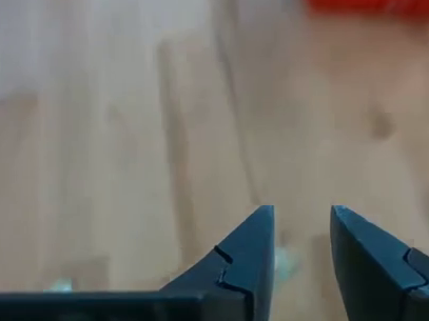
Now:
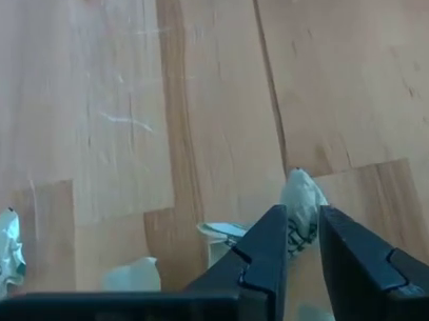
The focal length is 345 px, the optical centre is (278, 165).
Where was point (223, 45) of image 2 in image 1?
[216, 154]
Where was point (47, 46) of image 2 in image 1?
[85, 153]
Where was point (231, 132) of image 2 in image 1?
[223, 217]
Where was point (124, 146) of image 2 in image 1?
[146, 229]
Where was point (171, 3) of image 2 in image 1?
[177, 122]
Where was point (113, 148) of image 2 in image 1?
[138, 230]
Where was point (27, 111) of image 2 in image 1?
[71, 202]
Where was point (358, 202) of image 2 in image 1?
[311, 265]
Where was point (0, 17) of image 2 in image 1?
[47, 129]
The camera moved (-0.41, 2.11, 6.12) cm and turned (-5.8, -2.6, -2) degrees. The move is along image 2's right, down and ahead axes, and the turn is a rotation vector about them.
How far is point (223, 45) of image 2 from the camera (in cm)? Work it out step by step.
In image 1: (216, 154)
Lens distortion: small
Corrected for the turn = (216, 154) rotated by (5.8, 2.6, 2) degrees = (233, 117)
Shift in y = 117 − 45 = 72 px
Pixels from centre = 117 − 165 = -48 px
Depth = (focal length × move down − pixels from centre × move ahead) / shift = (345 × 2.11 − (-48) × 6.12) / 72 = (727.95 − (-293.76)) / 72 = 1021.71 / 72 = 14.2 cm
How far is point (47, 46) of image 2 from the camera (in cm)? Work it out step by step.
In image 1: (85, 153)
Lens distortion: small
Corrected for the turn = (85, 153) rotated by (5.8, 2.6, 2) degrees = (104, 112)
Shift in y = 112 − 46 = 66 px
Pixels from centre = 112 − 165 = -53 px
Depth = (focal length × move down − pixels from centre × move ahead) / shift = (345 × 2.11 − (-53) × 6.12) / 66 = (727.95 − (-324.36)) / 66 = 1052.31 / 66 = 15.9 cm
